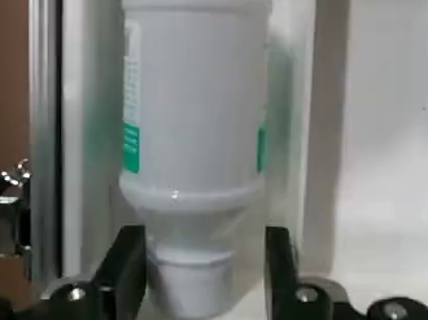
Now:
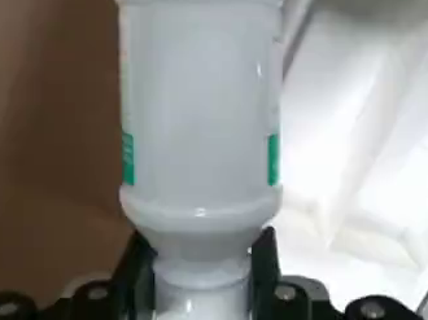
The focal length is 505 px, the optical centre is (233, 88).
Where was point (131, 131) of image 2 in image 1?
moved
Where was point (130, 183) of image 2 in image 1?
moved
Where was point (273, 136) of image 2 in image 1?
moved
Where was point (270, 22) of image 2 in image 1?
moved
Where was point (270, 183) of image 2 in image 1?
moved
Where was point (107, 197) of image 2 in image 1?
out of view
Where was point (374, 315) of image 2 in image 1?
on the gripper
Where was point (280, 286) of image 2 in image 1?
on the gripper
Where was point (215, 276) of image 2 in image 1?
moved
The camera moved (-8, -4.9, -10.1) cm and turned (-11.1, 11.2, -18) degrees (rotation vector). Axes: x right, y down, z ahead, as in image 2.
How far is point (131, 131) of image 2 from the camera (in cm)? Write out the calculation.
In image 1: it moved, so can't triangulate
Depth ≈ 12.9 cm
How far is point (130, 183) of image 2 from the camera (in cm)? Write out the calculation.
In image 1: it moved, so can't triangulate
Depth ≈ 13.1 cm
